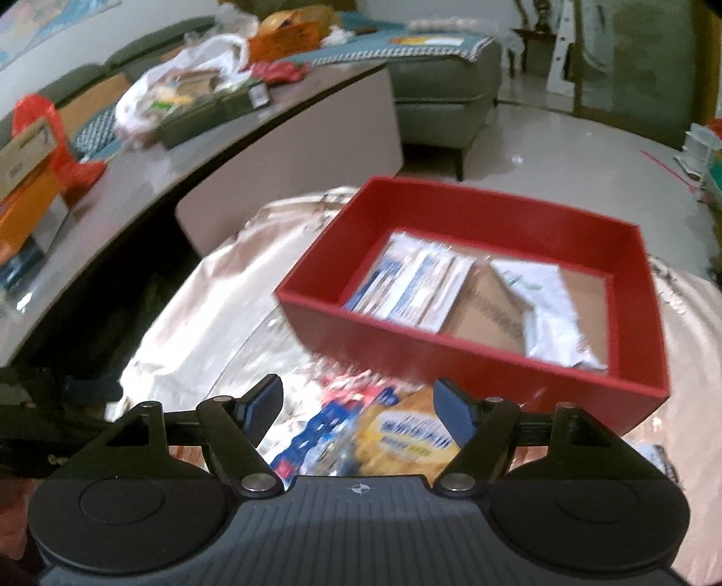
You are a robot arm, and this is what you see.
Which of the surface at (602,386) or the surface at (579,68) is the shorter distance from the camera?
the surface at (602,386)
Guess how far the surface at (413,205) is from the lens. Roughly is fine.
~34 cm
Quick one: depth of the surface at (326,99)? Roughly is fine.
~49 cm
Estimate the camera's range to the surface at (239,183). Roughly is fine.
~40 cm
